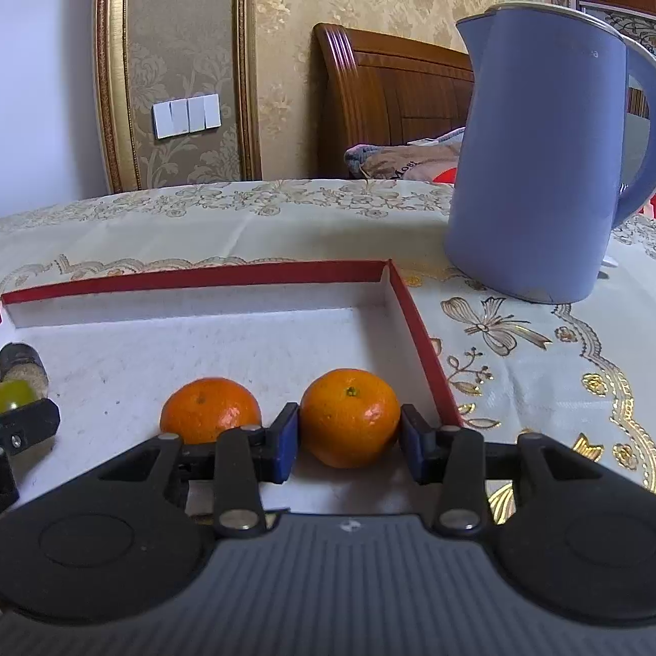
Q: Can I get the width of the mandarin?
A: 3.6 cm.
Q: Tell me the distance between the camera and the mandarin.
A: 12.5 cm.
